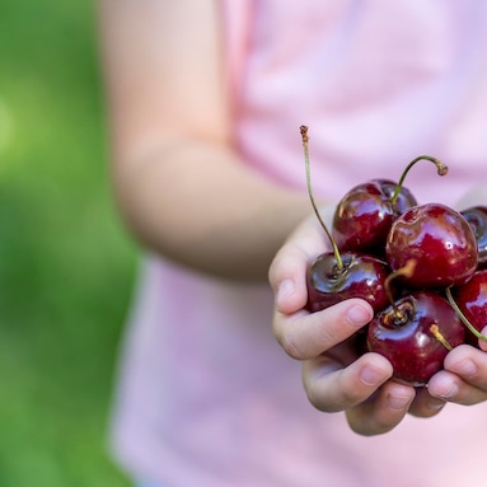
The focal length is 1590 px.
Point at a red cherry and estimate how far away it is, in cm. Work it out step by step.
Location: (341, 267)
Opposite edges: (300, 127), (375, 310)
Size in the image = √((375 − 300)² + (310 − 127)²) = 198 px
Physical size ≈ 5.5 cm
Depth = focal length × physical size / size in the image = 1590 × 5.5 / 198 = 44.2 cm
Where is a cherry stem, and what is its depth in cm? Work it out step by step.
Location: (313, 198)
Opposite edges: (299, 127), (337, 268)
Size in the image = √((337 − 299)² + (268 − 127)²) = 146 px
Physical size ≈ 4.2 cm
Depth = focal length × physical size / size in the image = 1590 × 4.2 / 146 = 45.7 cm
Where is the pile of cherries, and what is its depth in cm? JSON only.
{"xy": [412, 271], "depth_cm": 44.3}
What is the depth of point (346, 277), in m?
0.440
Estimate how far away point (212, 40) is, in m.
0.569
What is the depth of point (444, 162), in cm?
56.4
